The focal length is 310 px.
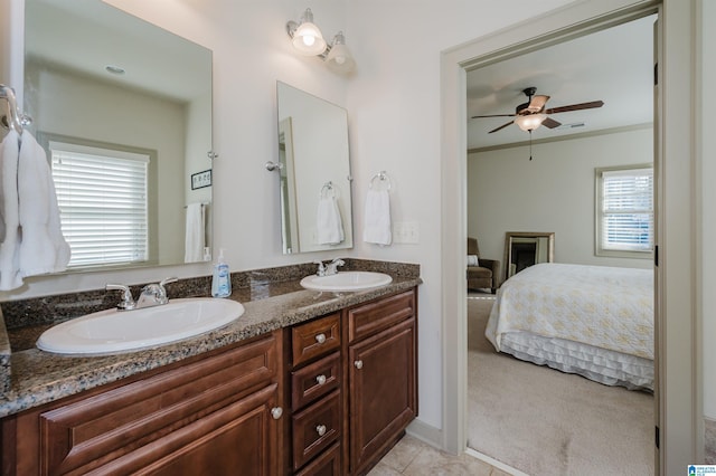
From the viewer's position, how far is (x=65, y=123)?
1080 mm

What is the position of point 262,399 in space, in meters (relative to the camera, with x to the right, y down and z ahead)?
(-0.31, 0.53, 1.01)

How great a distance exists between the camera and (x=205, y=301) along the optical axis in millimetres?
1192

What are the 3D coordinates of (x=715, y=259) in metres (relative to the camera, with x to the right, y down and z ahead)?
(1.30, 0.08, 1.12)

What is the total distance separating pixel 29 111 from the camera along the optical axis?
101cm

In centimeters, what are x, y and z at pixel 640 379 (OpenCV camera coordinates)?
(203, 102, 222)

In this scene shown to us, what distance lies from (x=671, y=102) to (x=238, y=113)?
184 centimetres

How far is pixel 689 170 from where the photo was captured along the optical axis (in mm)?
1135

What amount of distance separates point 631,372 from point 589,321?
42 cm

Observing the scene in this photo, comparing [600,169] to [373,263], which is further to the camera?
[600,169]

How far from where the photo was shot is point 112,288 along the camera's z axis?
1.08m

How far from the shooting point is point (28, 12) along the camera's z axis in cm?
102

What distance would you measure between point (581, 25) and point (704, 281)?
1.14 metres

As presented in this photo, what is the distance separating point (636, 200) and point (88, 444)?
6.14 m

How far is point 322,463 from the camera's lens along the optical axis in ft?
4.04

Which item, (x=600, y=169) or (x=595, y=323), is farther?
(x=600, y=169)

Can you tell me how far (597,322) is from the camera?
2336 mm

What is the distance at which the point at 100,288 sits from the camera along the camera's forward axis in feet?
3.71

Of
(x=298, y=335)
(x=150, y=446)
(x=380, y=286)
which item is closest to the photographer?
(x=150, y=446)

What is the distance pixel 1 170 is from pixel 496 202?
605 centimetres

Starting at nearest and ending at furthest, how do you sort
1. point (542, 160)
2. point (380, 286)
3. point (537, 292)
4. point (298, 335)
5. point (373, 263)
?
point (298, 335) → point (380, 286) → point (373, 263) → point (537, 292) → point (542, 160)

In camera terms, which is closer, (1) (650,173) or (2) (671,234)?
(2) (671,234)

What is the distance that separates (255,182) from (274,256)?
416 millimetres
